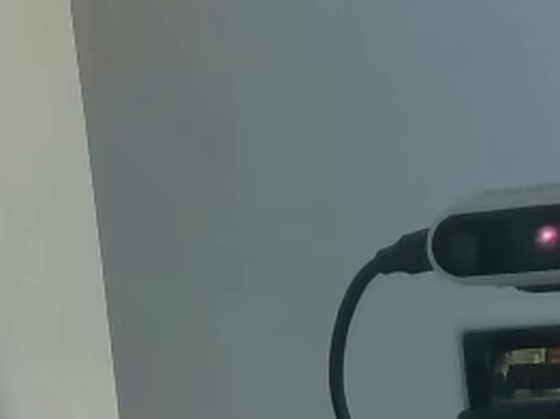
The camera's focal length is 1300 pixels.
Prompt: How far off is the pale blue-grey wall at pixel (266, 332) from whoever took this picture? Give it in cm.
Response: 98.1 cm

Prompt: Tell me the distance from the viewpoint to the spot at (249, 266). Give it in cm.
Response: 98.4 cm

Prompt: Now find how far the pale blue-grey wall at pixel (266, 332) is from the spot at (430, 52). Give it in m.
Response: 0.239 m

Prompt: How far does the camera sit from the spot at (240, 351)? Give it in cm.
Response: 98.7 cm

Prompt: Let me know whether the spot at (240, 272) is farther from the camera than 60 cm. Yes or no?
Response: yes

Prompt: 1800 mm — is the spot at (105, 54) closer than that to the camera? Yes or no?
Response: yes

